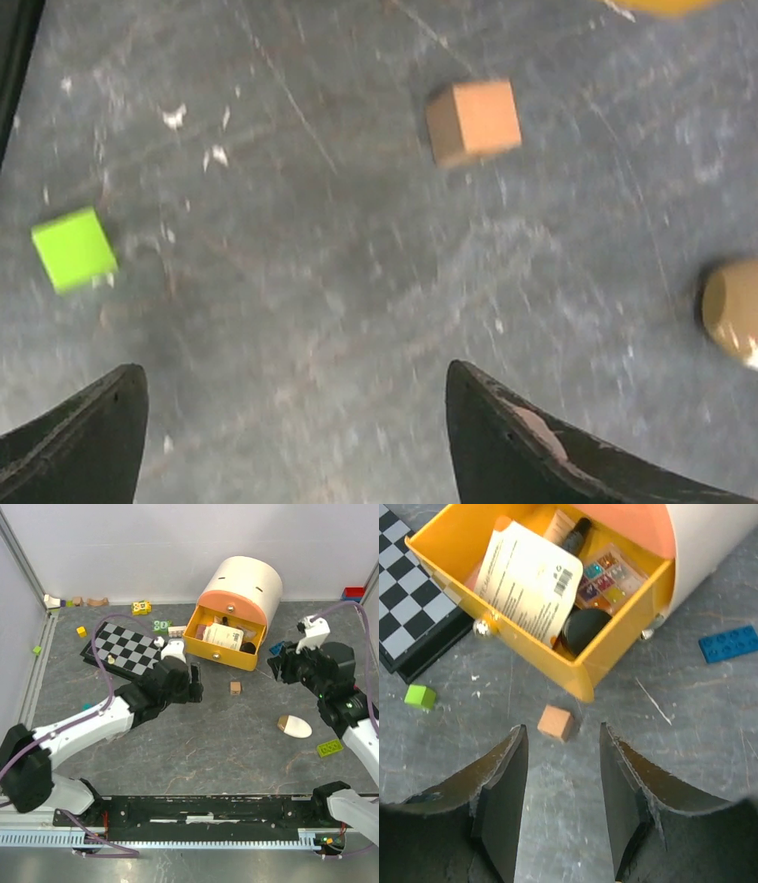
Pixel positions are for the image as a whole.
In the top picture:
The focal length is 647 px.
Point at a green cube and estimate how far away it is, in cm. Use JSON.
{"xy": [73, 249], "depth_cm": 24.6}
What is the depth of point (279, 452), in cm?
29.0
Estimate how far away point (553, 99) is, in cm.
33.2
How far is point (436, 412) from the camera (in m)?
0.31
